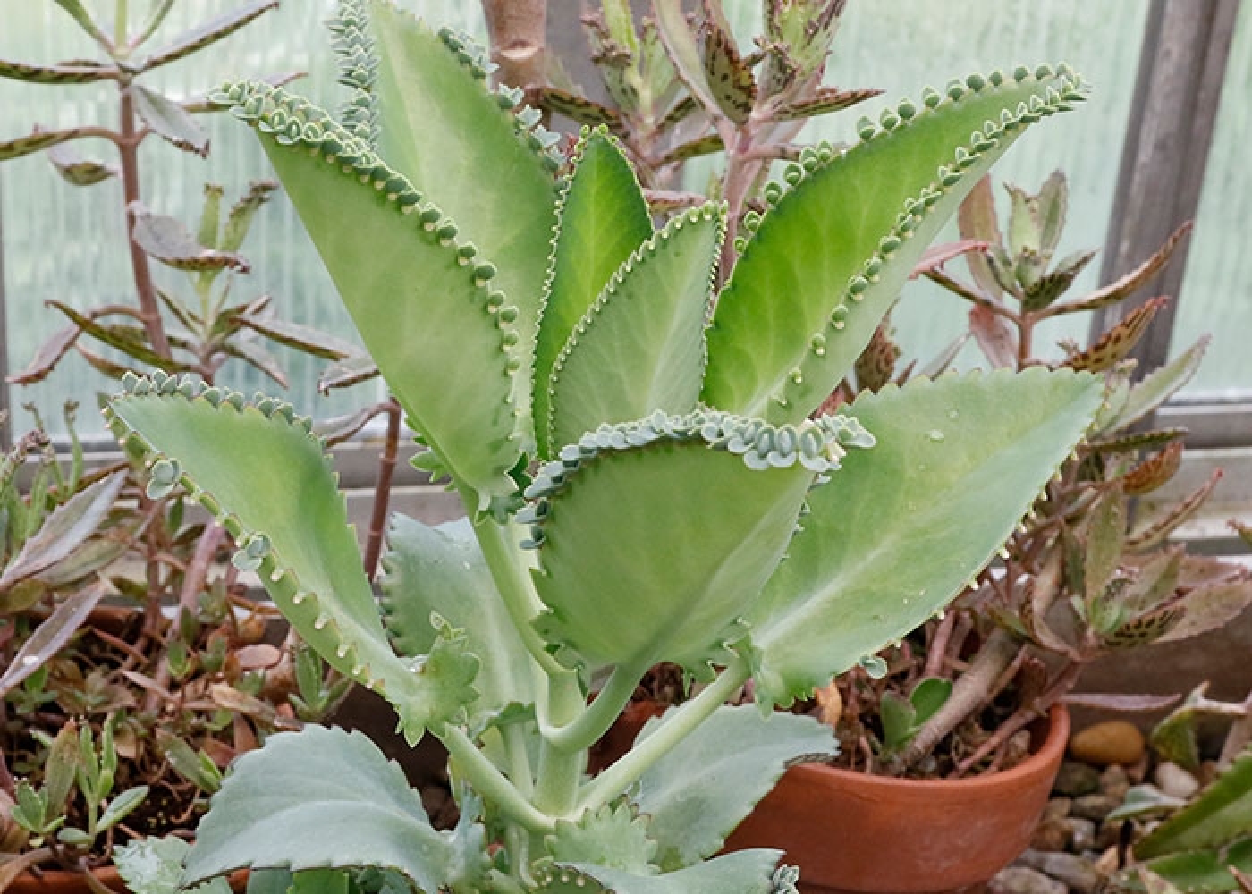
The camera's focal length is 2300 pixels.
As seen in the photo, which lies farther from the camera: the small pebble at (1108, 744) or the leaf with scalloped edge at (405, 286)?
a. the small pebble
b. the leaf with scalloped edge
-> a. the small pebble
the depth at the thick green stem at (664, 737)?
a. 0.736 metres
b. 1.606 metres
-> a. 0.736 metres
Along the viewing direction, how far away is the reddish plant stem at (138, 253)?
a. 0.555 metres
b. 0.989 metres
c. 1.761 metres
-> b. 0.989 metres
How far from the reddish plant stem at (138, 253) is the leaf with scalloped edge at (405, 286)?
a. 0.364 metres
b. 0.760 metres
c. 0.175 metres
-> a. 0.364 metres
